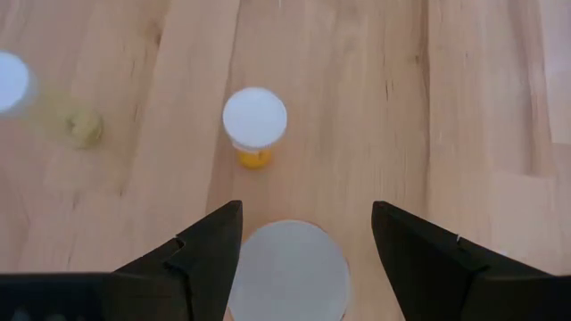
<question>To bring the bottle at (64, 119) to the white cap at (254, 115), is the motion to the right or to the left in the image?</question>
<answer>right</answer>
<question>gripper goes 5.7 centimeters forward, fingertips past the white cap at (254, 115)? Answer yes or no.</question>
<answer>yes</answer>
